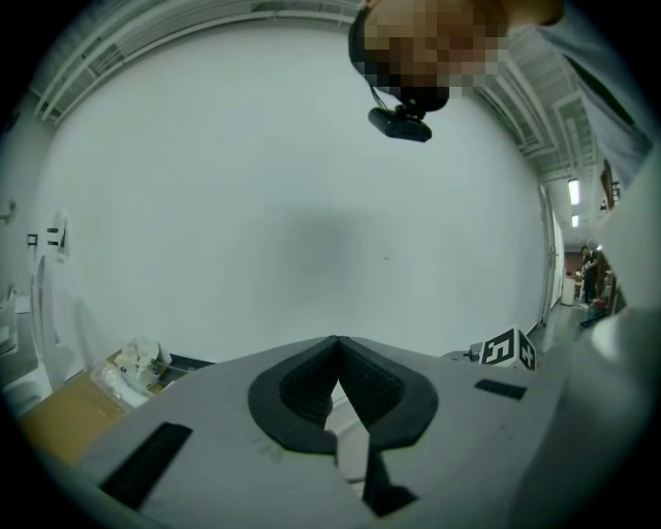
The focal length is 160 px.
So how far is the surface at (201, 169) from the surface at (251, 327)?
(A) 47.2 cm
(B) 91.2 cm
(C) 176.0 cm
(A) 47.2 cm
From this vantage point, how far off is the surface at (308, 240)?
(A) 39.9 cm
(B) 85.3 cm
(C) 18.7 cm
(A) 39.9 cm
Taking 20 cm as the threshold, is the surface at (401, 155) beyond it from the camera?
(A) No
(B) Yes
(B) Yes
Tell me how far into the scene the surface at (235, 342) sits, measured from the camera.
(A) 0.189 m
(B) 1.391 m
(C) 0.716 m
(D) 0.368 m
(D) 0.368 m
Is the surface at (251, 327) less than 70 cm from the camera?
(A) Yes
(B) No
(A) Yes
